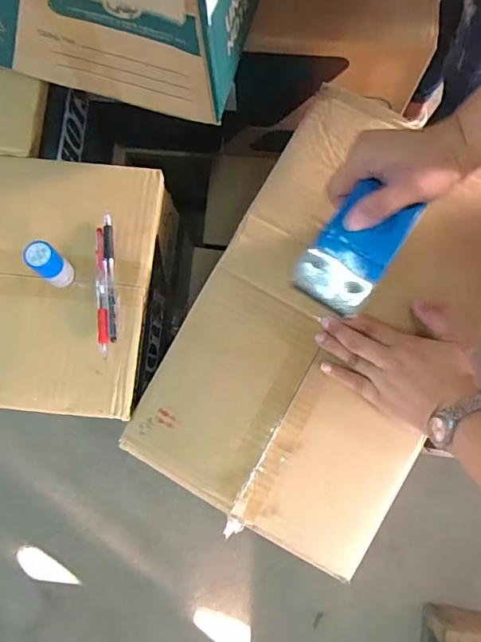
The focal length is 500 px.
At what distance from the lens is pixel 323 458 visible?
1.615 feet

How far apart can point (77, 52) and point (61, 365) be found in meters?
0.306

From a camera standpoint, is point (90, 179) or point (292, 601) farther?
point (292, 601)

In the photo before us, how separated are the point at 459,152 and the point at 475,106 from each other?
3.5 centimetres

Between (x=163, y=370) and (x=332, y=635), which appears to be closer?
(x=163, y=370)

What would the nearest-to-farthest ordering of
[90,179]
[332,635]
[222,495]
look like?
[222,495]
[90,179]
[332,635]

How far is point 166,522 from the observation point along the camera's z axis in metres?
1.181

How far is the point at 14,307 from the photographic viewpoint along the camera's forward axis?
51.5 cm

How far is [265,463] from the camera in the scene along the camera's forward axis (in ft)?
1.598

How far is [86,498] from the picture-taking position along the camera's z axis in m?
1.185

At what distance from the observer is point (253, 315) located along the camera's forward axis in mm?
518

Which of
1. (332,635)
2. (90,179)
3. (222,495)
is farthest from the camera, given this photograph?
(332,635)

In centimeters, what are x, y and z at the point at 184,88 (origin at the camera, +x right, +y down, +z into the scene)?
(-5.5, -22.8, 49.4)

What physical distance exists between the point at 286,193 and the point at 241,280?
104 mm

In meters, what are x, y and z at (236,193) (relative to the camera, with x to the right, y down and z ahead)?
(-0.006, -0.214, 0.846)

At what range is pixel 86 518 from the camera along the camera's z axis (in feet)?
3.862

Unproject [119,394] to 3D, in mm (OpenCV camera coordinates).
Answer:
(-121, 74, 508)

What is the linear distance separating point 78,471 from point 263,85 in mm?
950

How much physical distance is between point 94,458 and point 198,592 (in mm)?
388

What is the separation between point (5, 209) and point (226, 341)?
0.271m

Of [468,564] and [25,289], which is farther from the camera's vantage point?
[468,564]

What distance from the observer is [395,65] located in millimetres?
590

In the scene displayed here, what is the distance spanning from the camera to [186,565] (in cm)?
116.3
